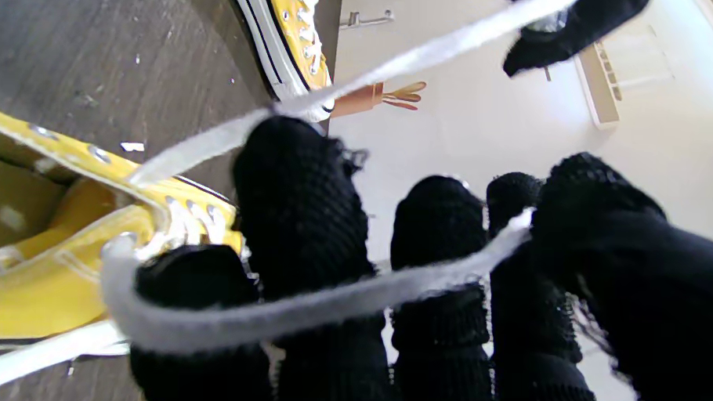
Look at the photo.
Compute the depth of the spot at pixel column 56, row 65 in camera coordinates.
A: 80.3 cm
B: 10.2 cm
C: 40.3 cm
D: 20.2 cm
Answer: D: 20.2 cm
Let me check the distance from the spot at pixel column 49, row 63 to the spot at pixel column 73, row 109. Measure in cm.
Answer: 2.1 cm
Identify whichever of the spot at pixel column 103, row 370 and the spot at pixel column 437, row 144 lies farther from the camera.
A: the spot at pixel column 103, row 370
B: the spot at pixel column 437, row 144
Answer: B: the spot at pixel column 437, row 144
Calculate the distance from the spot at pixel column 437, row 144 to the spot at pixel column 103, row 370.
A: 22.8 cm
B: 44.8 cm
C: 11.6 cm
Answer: B: 44.8 cm
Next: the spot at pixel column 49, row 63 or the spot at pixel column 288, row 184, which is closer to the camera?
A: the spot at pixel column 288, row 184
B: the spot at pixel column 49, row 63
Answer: A: the spot at pixel column 288, row 184
